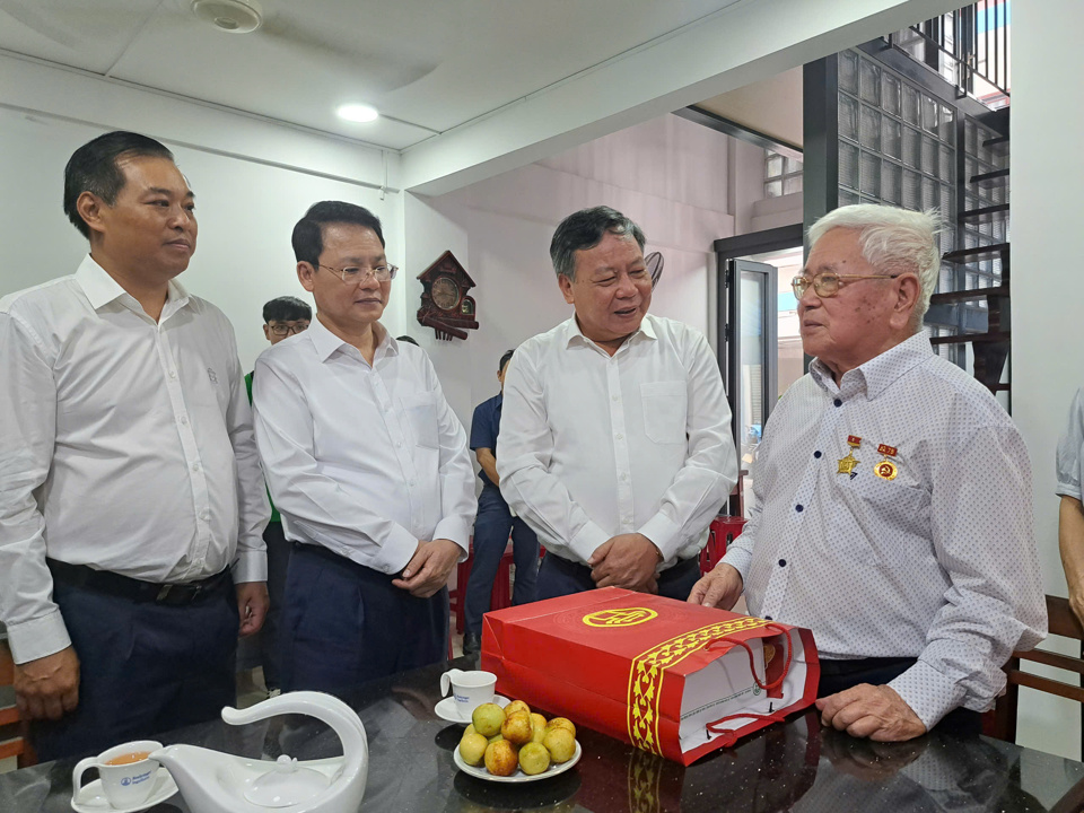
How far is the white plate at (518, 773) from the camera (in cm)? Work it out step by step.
Endpoints: (453, 762), (582, 753)
Physical span ~ 16.2 cm
Span in the image = sqrt((582 - 453)**2 + (762 - 753)**2) = 129 px
Focal length ~ 770 px
Depth = focal length * physical span / span in the image = 770 * 16.2 / 129 = 96.7 cm
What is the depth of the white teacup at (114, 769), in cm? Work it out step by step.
Endpoints: (72, 773), (157, 773)
Physical span ~ 10.3 cm
Span in the image = 157 - 72 = 85 px
Depth = focal length * physical span / span in the image = 770 * 10.3 / 85 = 93.3 cm
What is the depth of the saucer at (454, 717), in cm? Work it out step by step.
Endpoints: (433, 707), (508, 703)
Physical span ~ 11.2 cm
Span in the image = sqrt((508 - 433)**2 + (707 - 703)**2) = 75 px
Depth = focal length * physical span / span in the image = 770 * 11.2 / 75 = 115.0 cm
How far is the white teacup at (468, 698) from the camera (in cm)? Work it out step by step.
Endpoints: (440, 691), (495, 691)
Physical span ~ 8.1 cm
Span in the image = 495 - 440 = 55 px
Depth = focal length * physical span / span in the image = 770 * 8.1 / 55 = 113.4 cm
